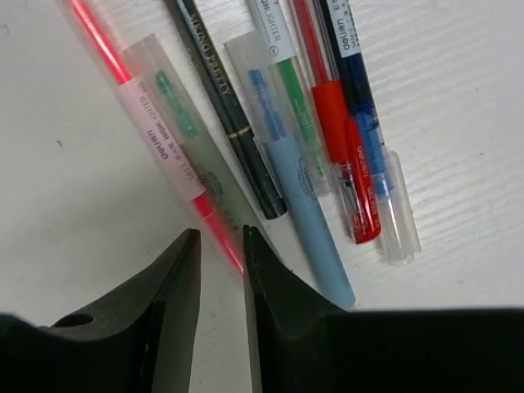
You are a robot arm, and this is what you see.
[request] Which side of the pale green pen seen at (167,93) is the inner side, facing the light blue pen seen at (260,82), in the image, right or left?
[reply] Right.
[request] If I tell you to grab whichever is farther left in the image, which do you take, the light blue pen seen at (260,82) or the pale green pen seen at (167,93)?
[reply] The pale green pen.
